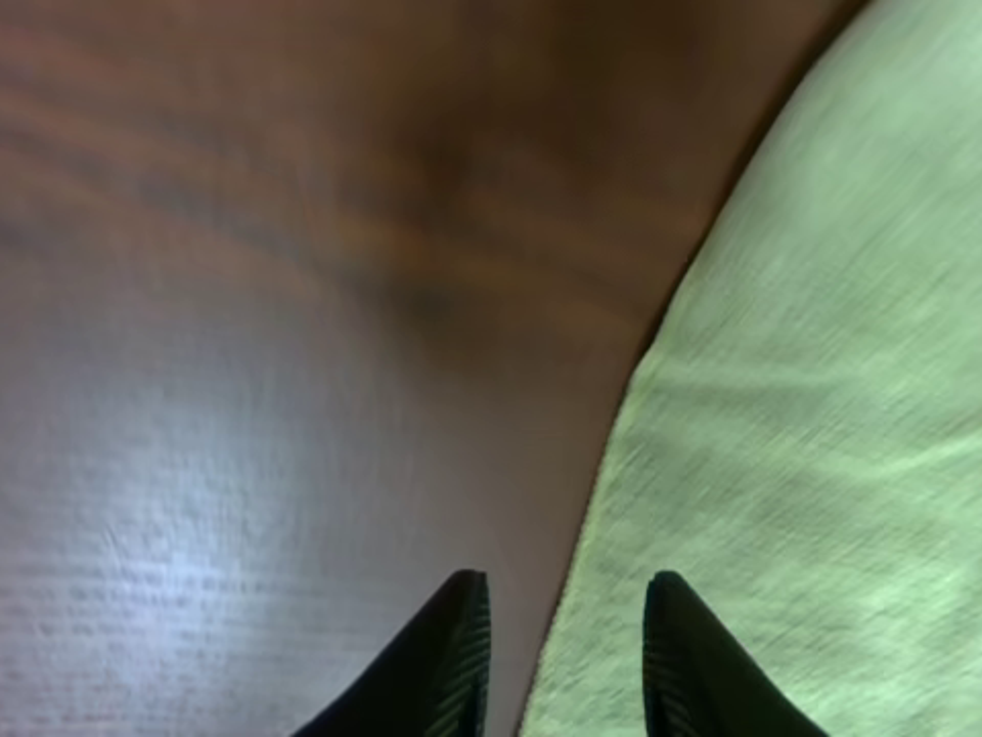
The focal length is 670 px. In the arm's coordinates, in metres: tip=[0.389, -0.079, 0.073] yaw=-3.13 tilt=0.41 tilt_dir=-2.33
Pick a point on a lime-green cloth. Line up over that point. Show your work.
Lime-green cloth: pixel (872, 469)
Going straight down, the gripper lands at: (465, 447)
Error right in the image ≈ 0.130 m
Error up in the image ≈ -0.017 m
Image right, in the arm's axes = (cos(yaw), sin(yaw)) = (cos(-3.13), sin(-3.13)) = (-1.000, -0.012)
Image up, in the arm's axes = (-sin(yaw), cos(yaw)) = (0.012, -1.000)
Move = error right × image right + error up × image up = 0.130 × (-1.000, -0.012) + (-0.017) × (0.012, -1.000) = (-0.130, 0.015) m
Goal = tip + move = (0.389, -0.079) + (-0.130, 0.015) = (0.259, -0.064) m
Length of the move = √((-0.130)² + 0.015²) = 0.131 m
Lined up to begin with (within 0.02 m)? 0.131 ≥ 0.02, so no
